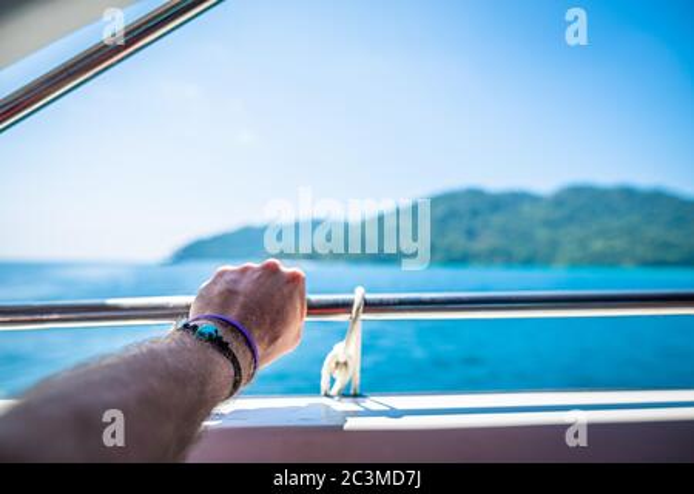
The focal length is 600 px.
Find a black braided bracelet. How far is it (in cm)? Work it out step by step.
Position in the image: (218, 348)
Edges: (190, 323), (242, 382)
Size in pixels = √((242 - 190)² + (382 - 323)²) = 79 px
True size ≈ 6.0 cm
Depth = focal length · true size / size in pixels = 600 · 6.0 / 79 = 45.6 cm
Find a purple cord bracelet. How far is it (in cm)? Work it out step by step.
Position in the image: (241, 331)
Edges: (204, 314), (259, 360)
Size in pixels = √((259 - 204)² + (360 - 314)²) = 72 px
True size ≈ 5.8 cm
Depth = focal length · true size / size in pixels = 600 · 5.8 / 72 = 48.3 cm
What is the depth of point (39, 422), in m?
0.310
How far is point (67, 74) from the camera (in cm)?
60.0
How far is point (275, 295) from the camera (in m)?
0.541
